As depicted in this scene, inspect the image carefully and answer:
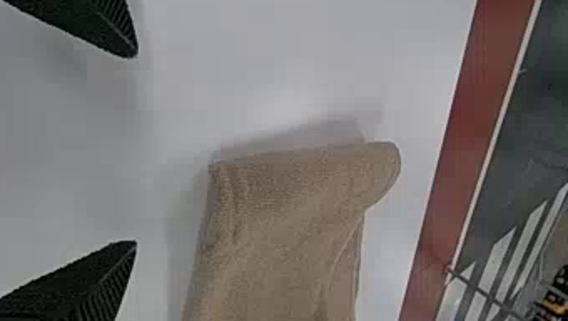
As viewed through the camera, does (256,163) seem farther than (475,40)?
No

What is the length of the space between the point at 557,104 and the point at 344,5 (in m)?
4.124

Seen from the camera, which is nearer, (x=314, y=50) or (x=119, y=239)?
(x=119, y=239)

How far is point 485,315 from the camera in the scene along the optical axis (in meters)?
4.956

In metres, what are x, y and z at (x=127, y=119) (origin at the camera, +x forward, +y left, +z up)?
(0.213, 0.093, 0.024)

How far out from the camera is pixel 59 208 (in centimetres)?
21.0

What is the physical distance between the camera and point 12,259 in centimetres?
20.6

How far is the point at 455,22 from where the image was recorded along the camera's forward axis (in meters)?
0.376

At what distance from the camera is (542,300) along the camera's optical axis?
22.542 ft

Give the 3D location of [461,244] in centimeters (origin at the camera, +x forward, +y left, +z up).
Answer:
(329.7, -160.7, -76.3)

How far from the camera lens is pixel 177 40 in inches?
8.36

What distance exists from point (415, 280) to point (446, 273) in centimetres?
62.6

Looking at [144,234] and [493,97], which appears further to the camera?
[493,97]

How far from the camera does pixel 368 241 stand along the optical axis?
0.457m

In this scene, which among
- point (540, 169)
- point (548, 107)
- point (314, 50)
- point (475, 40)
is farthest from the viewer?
point (540, 169)

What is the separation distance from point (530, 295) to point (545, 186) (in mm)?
2894

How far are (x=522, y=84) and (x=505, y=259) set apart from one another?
271.1 cm

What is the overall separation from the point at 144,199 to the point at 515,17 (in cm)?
265.8

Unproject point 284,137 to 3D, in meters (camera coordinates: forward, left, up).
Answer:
(0.299, 0.000, 0.019)

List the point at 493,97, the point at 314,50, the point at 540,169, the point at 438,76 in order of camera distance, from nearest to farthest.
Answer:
1. the point at 314,50
2. the point at 438,76
3. the point at 493,97
4. the point at 540,169

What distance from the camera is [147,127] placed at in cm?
22.3

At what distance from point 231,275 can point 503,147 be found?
3.308 m

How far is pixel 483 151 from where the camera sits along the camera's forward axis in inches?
108.93
